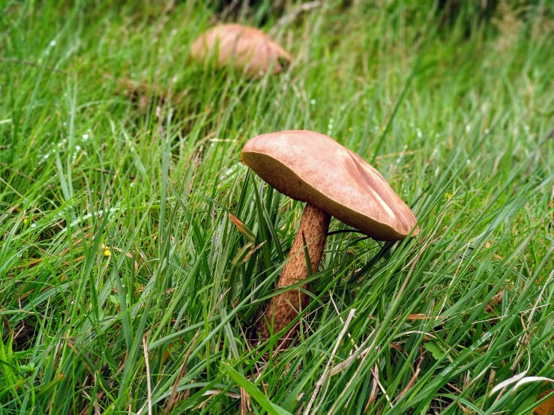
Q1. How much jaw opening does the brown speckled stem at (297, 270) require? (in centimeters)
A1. 2.1

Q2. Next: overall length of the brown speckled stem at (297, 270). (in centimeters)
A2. 9.7

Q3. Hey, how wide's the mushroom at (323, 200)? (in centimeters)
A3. 12.4

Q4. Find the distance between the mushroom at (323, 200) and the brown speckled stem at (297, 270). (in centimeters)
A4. 8.3

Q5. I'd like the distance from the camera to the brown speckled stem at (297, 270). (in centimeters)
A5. 57.1

